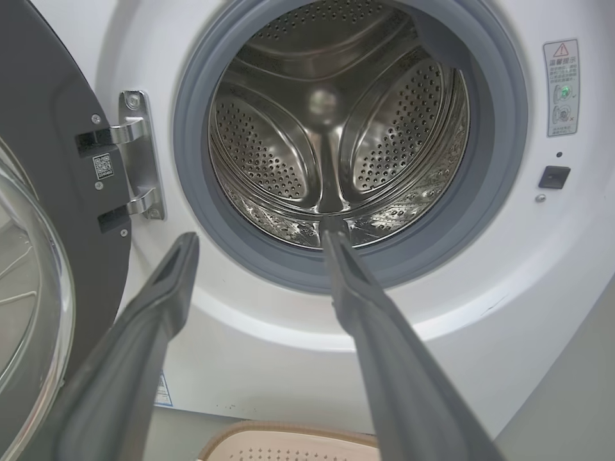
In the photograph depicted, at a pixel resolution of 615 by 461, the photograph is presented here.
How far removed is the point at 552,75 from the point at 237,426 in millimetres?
509

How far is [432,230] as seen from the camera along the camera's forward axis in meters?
0.394

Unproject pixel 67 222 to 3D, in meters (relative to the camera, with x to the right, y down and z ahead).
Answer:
(-0.202, -0.006, 0.242)

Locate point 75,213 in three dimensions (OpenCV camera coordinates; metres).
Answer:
(-0.199, -0.014, 0.247)

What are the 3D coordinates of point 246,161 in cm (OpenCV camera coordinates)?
(-14.3, -16.2, 72.1)

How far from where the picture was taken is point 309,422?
1.752ft

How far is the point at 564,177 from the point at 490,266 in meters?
0.116

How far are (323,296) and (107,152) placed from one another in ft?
0.971

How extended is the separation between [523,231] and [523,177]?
0.063 m

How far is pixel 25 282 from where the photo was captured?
22.3cm

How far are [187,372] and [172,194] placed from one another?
29.7cm

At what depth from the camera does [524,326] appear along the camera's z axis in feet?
1.322

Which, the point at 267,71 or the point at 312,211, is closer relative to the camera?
the point at 267,71

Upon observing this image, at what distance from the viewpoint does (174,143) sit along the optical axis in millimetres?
315

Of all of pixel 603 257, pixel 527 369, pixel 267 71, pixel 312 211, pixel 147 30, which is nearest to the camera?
pixel 147 30

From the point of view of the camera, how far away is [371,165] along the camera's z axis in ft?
2.412

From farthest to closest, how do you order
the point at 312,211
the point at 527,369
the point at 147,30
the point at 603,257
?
1. the point at 312,211
2. the point at 527,369
3. the point at 603,257
4. the point at 147,30

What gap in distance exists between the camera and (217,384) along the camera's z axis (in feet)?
1.607

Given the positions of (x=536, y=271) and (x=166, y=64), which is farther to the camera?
(x=536, y=271)

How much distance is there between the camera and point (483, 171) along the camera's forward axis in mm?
335

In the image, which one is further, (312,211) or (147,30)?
(312,211)

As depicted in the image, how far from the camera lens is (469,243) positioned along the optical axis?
1.216 ft

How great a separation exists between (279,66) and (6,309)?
58.0 cm
